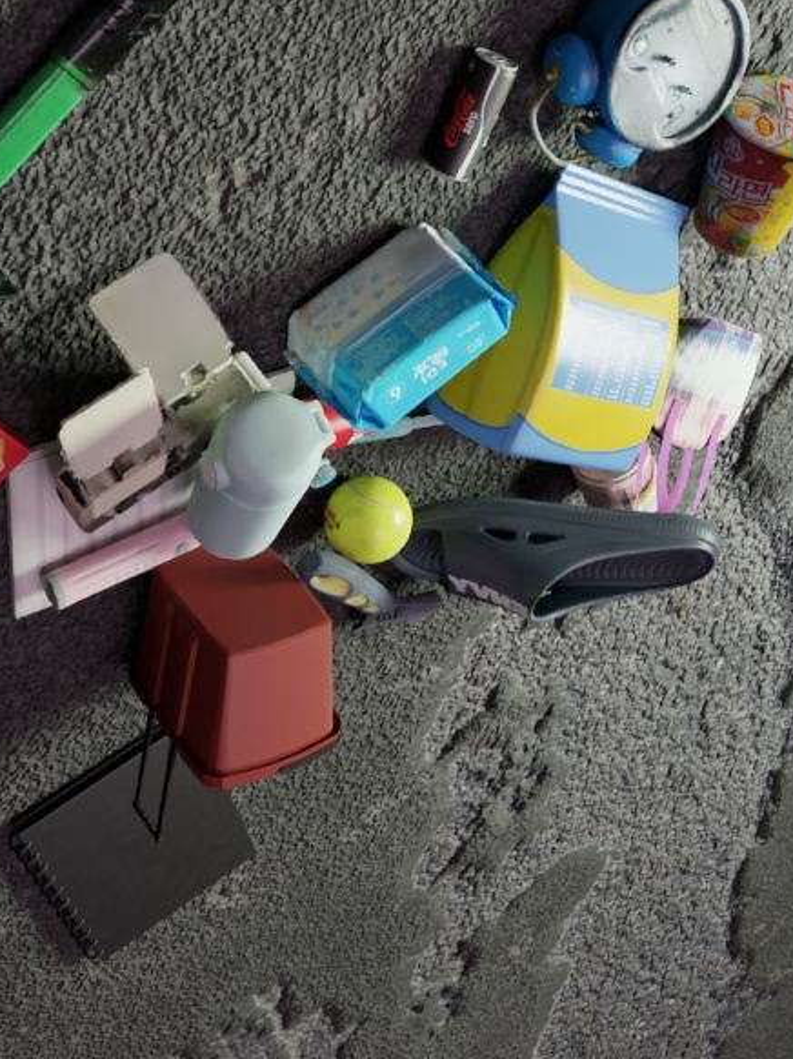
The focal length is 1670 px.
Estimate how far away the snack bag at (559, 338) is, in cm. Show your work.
Opposite edges: (633, 184), (522, 457)
Actual span ~ 21.5 cm
Span in the image = sqrt((633 - 522)**2 + (457 - 184)**2) = 295 px
Depth = focal length * actual span / span in the image = 1670 * 21.5 / 295 = 121.7 cm
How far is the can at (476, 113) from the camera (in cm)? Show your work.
Opposite edges: (497, 52), (439, 173)
Actual span ~ 8.6 cm
Span in the image = sqrt((497 - 439)**2 + (173 - 52)**2) = 134 px
Depth = focal length * actual span / span in the image = 1670 * 8.6 / 134 = 107.2 cm
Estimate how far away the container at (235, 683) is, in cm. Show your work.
Opposite edges: (222, 558), (222, 790)
Actual span ~ 16.7 cm
Span in the image = 790 - 558 = 232 px
Depth = focal length * actual span / span in the image = 1670 * 16.7 / 232 = 120.2 cm
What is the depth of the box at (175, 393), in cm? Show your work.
Opposite edges: (59, 495), (247, 353)
Actual span ~ 14.4 cm
Span in the image = sqrt((247 - 59)**2 + (495 - 353)**2) = 236 px
Depth = focal length * actual span / span in the image = 1670 * 14.4 / 236 = 101.9 cm
